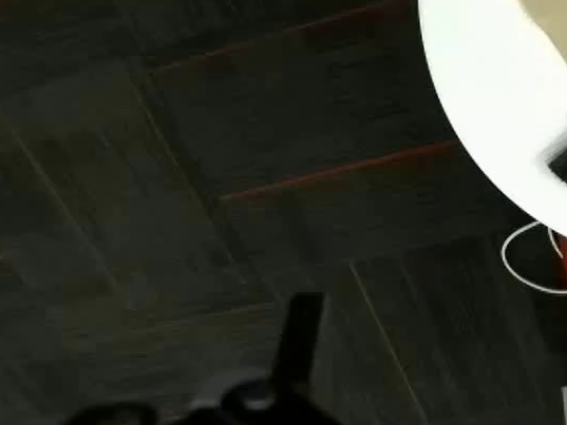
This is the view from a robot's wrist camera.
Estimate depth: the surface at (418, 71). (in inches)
Around 58.2 in.
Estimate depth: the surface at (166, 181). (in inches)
Around 69.6 in.
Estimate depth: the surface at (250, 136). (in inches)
Around 64.9 in.
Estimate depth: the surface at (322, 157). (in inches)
Around 64.5 in.
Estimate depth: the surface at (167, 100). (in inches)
Around 64.9 in.
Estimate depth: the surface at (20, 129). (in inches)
Around 69.9 in.
